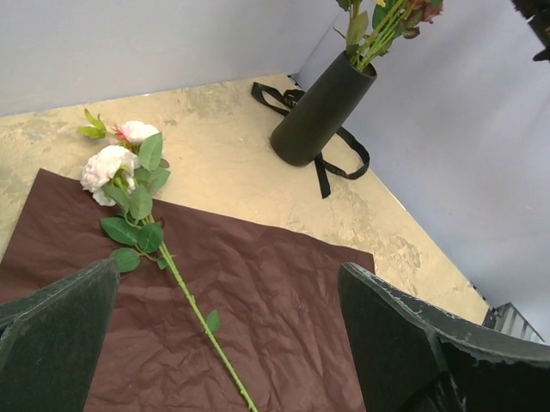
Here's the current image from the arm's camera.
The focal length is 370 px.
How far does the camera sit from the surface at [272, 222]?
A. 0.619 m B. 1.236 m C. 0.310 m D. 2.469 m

A

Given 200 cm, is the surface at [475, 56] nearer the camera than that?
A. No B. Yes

B

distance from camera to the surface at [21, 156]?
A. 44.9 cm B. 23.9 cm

A

